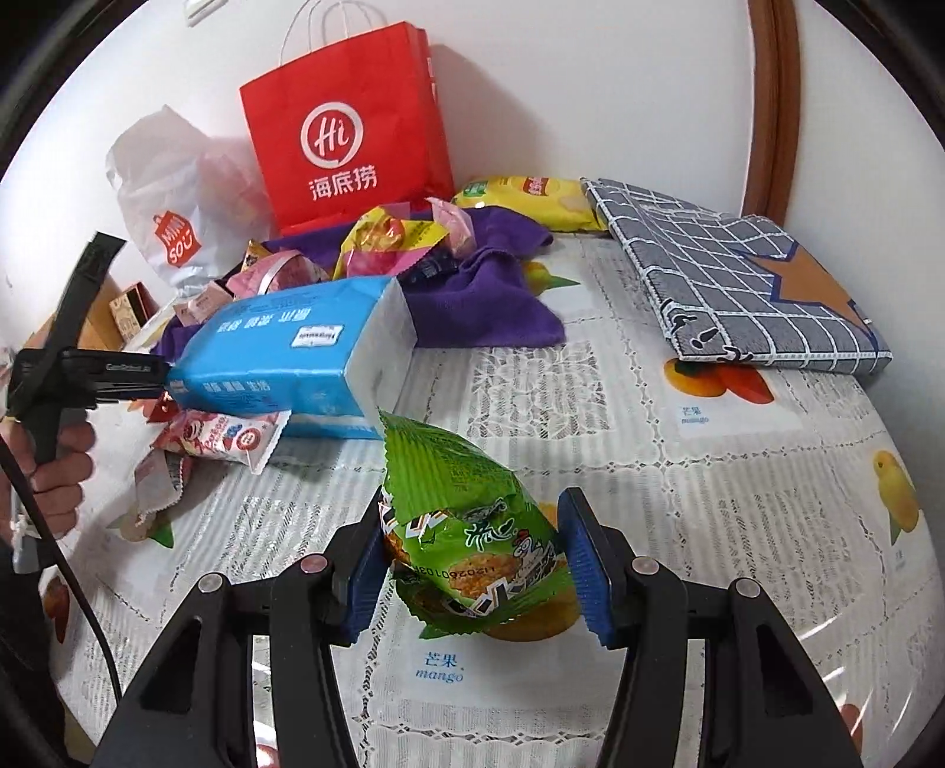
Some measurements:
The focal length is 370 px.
Prompt: If the camera's near clipping plane were pushed steadily outward, which of the green packet at [477, 553] or the blue tissue pack would get clipped first?
Response: the green packet

Prompt: For the blue tissue pack to come early in a sideways sweep across the picture, which side should the sweep start on, right or left?
Response: left

Prompt: Under the rule 'ignore the green packet at [477, 553] unless it is the farther of it and the blue tissue pack from the lens', is the green packet at [477, 553] ignored?
Response: yes

Prompt: To drag a cursor across this photo from the blue tissue pack to the green packet at [477, 553], which way would you move the mouse, left or right?
Response: right

